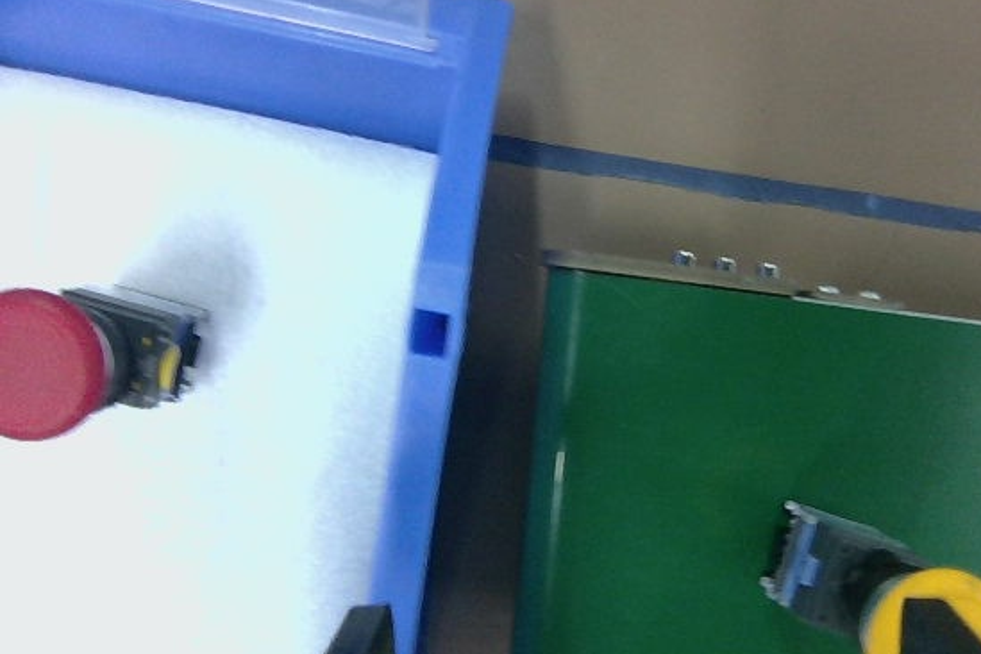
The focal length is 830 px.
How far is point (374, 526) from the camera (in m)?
0.292
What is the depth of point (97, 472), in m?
0.281
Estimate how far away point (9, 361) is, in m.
0.204
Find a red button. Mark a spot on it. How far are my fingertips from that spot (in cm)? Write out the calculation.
Where the fingertips would meet: pixel (640, 623), depth ≈ 16.0 cm
Red button: pixel (54, 360), depth ≈ 20.5 cm
Ahead = object depth − fingertip depth = 20.5 − 16.0 = 4.5 cm
Right of the fingertips ≈ -14.2 cm
Down from the fingertips ≈ -4.9 cm
Distance = √(ahead² + right² + down²) = √(4.5² + (-14.2)² + (-4.9)²) = 15.7 cm
